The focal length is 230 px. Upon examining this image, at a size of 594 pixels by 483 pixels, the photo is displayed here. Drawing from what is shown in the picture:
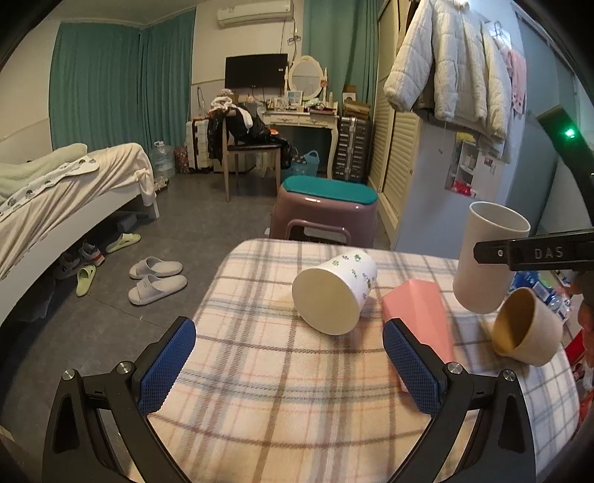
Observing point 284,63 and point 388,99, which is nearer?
point 388,99

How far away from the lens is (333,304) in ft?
0.653

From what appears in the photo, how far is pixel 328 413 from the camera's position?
15.1 cm

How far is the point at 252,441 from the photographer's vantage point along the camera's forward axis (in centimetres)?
12.9

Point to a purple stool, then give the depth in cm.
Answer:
(323,211), 64.1 cm

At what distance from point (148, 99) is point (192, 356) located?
12.170ft

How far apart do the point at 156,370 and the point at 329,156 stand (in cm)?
226.6

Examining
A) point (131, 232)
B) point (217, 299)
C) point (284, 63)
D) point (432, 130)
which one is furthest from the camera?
point (284, 63)

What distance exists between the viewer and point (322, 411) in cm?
15.2

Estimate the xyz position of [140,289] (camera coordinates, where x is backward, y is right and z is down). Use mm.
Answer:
(-846, -653, 156)

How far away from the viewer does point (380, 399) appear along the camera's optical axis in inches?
6.21

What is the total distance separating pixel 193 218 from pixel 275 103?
1532 millimetres

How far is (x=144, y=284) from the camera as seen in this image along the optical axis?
0.860 meters

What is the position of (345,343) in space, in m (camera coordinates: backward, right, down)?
(-0.210, 0.056, 0.088)

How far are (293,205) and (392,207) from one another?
1138mm

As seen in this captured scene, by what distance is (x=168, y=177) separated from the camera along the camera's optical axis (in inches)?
90.38

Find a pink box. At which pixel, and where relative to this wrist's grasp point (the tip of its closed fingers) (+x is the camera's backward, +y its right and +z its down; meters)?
(415, 312), offset (-0.042, 0.111, 0.015)

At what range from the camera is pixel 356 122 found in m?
1.794

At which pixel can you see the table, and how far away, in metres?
(278, 389), 0.169 metres

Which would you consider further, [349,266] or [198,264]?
[198,264]

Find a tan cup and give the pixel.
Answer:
(526, 327)
